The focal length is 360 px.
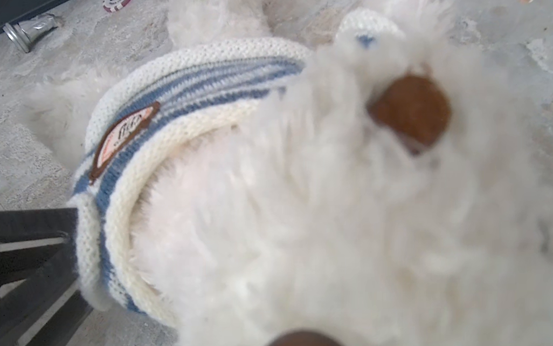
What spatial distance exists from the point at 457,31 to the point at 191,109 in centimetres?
18.1

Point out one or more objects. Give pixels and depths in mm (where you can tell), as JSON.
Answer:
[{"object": "teddy bear", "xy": [336, 242]}, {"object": "striped shirt", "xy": [191, 83], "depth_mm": 144}]

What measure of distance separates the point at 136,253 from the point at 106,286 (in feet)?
0.09

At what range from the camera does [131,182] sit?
12.7 cm

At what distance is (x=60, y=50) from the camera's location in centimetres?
40.7

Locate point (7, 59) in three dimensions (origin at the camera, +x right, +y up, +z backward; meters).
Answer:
(-0.314, 0.121, -0.445)

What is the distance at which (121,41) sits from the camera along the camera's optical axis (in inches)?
14.55

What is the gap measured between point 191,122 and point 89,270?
0.06 metres

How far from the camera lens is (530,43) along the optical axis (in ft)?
0.69

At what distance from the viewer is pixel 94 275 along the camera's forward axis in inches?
5.16

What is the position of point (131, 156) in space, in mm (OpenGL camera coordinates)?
(-52, 5, -131)

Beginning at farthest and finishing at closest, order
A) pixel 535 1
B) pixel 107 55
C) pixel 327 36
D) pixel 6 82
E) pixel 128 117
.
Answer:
pixel 6 82
pixel 107 55
pixel 327 36
pixel 535 1
pixel 128 117

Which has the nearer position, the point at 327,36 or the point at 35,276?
the point at 35,276

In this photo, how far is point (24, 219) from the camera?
13.2 centimetres

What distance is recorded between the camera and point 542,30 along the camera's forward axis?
21.2 cm

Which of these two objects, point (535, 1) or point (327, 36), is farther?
point (327, 36)

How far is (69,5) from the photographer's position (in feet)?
1.47

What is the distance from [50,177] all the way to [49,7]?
249 millimetres
